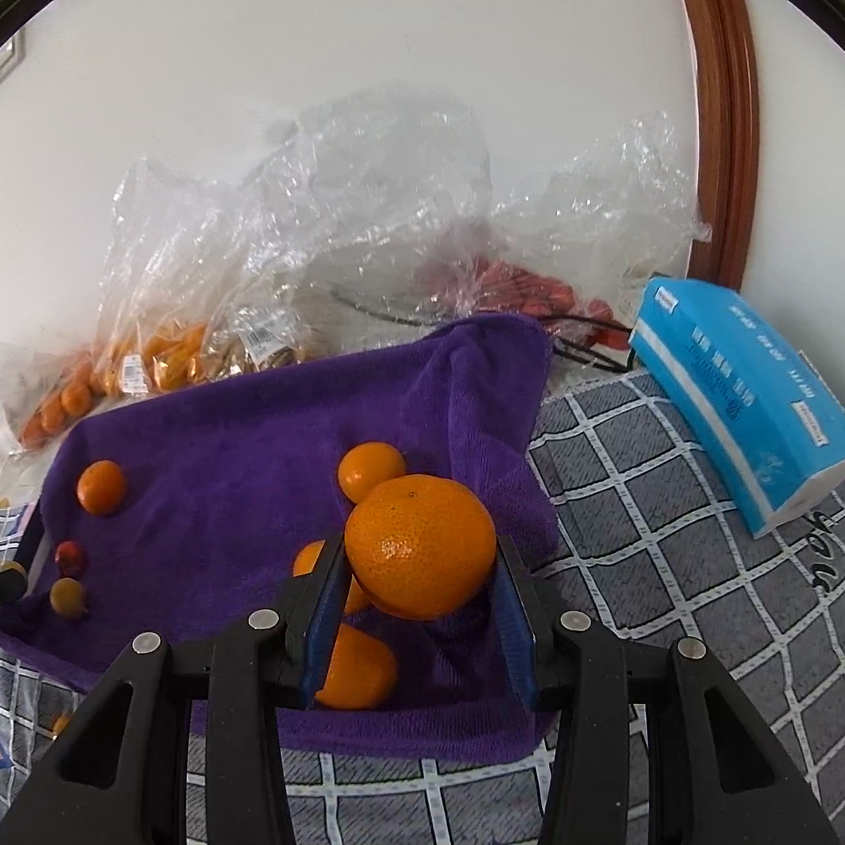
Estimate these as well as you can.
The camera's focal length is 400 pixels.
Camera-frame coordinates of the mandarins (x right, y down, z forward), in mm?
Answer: (-21, 75, 119)
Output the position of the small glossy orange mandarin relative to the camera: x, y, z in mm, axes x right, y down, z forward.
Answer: (0, 27, 101)
